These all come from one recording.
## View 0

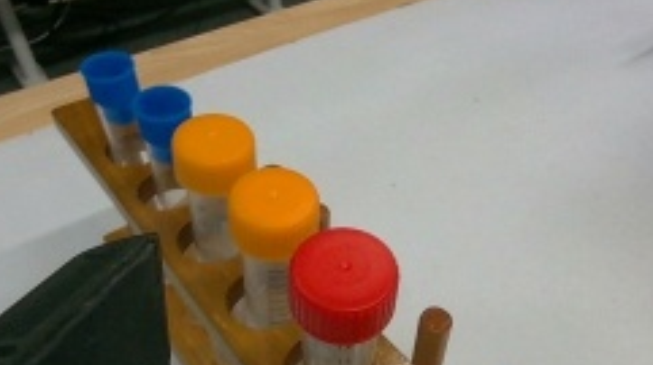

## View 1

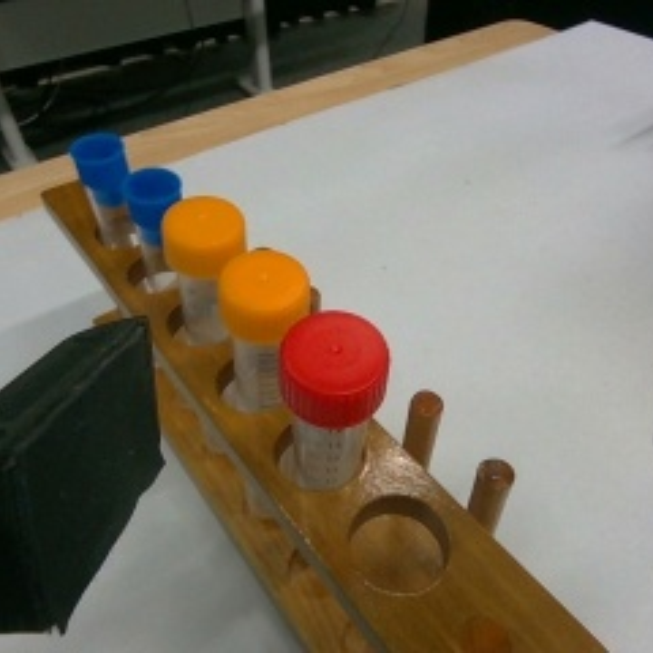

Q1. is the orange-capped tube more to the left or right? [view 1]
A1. left

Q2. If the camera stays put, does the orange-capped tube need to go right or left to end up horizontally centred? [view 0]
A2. right

